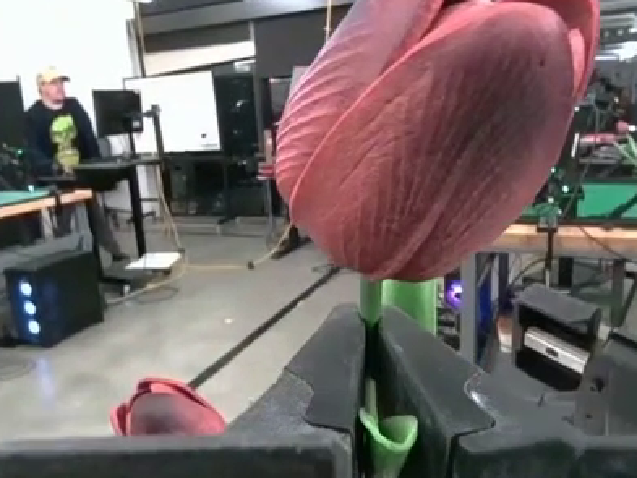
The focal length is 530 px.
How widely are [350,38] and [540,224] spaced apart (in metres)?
1.754

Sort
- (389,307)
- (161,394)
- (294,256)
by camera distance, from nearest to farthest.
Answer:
(389,307), (161,394), (294,256)

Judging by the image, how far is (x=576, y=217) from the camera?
5.600ft

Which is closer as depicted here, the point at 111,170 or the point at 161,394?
the point at 161,394

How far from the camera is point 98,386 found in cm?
257.2

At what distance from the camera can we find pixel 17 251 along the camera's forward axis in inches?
120.87

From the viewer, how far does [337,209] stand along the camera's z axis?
87 millimetres

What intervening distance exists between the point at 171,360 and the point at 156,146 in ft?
6.042

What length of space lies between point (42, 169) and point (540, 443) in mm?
3790

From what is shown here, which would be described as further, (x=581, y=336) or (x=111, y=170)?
(x=111, y=170)

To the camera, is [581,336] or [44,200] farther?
[44,200]

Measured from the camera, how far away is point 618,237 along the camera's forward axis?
1.534m

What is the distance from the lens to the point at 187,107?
16.880 feet

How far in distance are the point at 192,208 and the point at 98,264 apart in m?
2.299

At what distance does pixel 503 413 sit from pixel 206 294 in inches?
150.18

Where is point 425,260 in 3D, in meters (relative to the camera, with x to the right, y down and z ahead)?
(0.018, 0.004, 0.088)

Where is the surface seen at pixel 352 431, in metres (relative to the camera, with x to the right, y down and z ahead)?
(0.004, 0.023, 0.061)

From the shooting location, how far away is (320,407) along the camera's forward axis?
64 millimetres

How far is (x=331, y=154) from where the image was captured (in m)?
0.085

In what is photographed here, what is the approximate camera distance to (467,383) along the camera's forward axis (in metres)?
0.070

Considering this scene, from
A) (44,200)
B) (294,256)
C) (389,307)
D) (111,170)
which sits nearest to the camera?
(389,307)

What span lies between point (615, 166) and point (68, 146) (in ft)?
10.737

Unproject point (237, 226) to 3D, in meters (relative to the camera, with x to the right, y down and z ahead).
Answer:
(-0.826, -0.132, 5.370)
